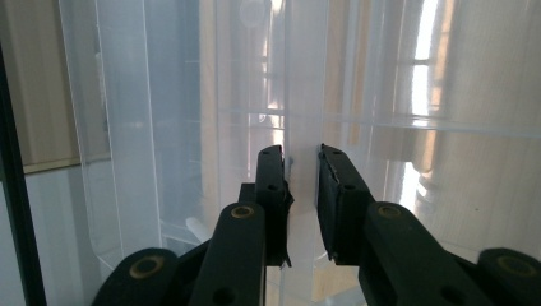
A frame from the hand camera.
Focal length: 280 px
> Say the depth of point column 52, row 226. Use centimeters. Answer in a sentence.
Measured from the camera, point column 52, row 226 is 106.2 centimeters away.
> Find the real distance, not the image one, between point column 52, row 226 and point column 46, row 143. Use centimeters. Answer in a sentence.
In the real scene, point column 52, row 226 and point column 46, row 143 are separated by 32.1 centimeters, point to point.
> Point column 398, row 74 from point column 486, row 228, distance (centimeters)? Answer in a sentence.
Measured point to point, point column 398, row 74 and point column 486, row 228 are 14.5 centimeters apart.
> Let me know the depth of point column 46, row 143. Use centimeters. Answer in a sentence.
The depth of point column 46, row 143 is 103.0 centimeters.
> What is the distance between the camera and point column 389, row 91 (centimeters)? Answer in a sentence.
Looking through the camera, point column 389, row 91 is about 24.6 centimeters away.
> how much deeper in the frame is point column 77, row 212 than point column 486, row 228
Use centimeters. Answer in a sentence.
Behind point column 486, row 228, at a greater camera distance, sits point column 77, row 212, by 90.1 centimeters.
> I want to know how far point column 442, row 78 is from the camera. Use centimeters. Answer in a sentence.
The distance from the camera to point column 442, row 78 is 22.2 centimeters.
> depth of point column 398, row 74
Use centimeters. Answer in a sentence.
The camera is separated from point column 398, row 74 by 24.0 centimeters.
